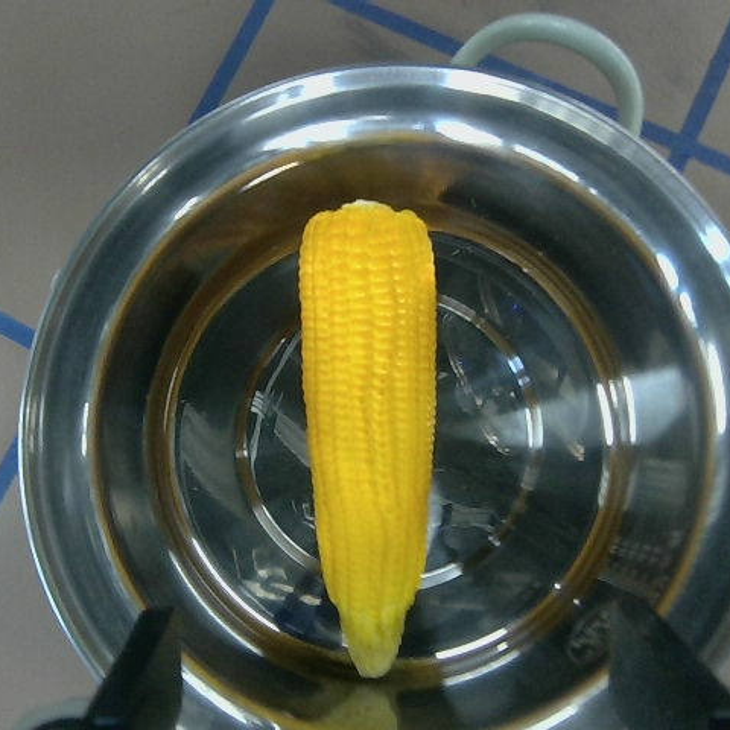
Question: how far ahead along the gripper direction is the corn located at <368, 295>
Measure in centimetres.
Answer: 11.0

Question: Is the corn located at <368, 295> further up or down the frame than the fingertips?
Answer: up

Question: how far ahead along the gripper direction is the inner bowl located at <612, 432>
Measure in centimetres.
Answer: 12.0

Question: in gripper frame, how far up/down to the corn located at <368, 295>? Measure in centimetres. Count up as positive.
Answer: 7.3

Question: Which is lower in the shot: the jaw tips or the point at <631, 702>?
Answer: the point at <631, 702>

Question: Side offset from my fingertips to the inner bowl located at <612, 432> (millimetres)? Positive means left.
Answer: -98

